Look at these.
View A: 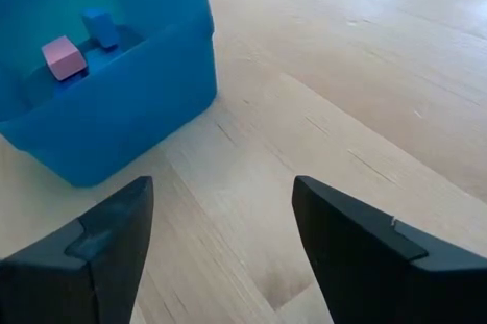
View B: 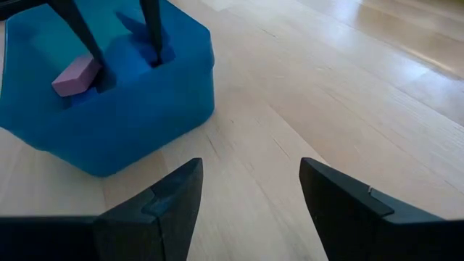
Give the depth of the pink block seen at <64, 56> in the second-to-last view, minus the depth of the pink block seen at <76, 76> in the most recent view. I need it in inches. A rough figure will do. 2
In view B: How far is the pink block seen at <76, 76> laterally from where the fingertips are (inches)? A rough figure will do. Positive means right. -6
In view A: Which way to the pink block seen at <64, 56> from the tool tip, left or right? left
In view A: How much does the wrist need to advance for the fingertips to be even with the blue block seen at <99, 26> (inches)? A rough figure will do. 7
